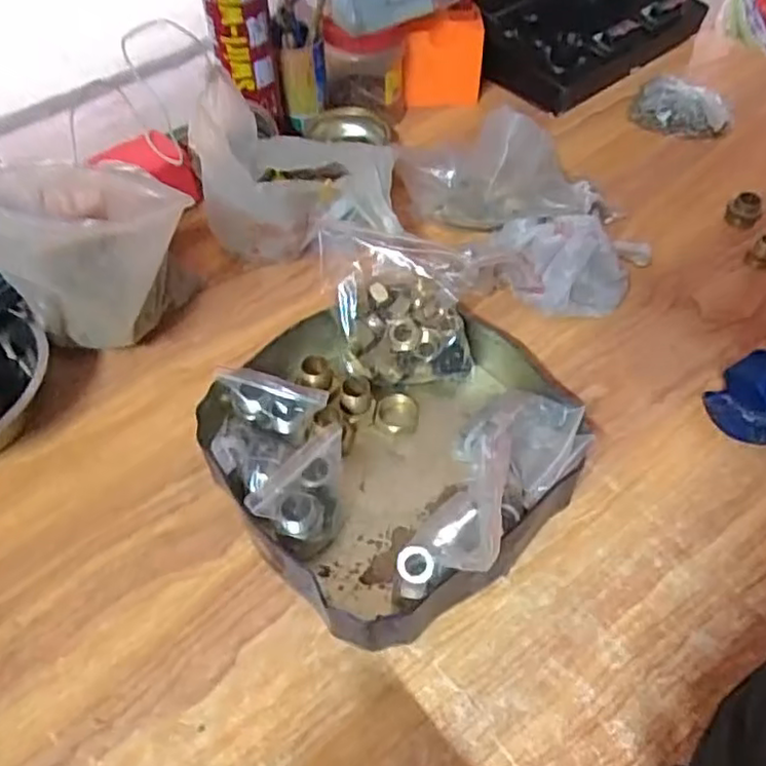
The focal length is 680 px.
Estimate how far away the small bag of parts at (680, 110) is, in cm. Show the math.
Edges: (633, 97), (731, 121)
Physical size ≈ 12.4 cm
Apparent size = √((731 − 633)² + (121 − 97)²) = 101 px
Depth = focal length × physical size ÷ apparent size = 680 × 12.4 ÷ 101 = 83.5 cm
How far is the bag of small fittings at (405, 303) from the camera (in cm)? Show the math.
Edges: (395, 235), (395, 385)
Physical size ≈ 13.0 cm
Apparent size = 385 − 235 = 150 px
Depth = focal length × physical size ÷ apparent size = 680 × 13.0 ÷ 150 = 58.9 cm
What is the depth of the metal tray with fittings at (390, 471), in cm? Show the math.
Edges: (265, 561), (538, 358)
Physical size ≈ 27.6 cm
Apparent size = √((538 − 265)² + (561 − 358)²) = 340 px
Depth = focal length × physical size ÷ apparent size = 680 × 27.6 ÷ 340 = 55.2 cm
